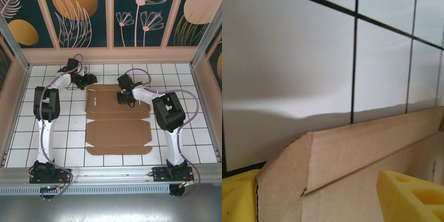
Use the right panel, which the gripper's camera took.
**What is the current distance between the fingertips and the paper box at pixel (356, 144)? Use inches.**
2.7 inches.

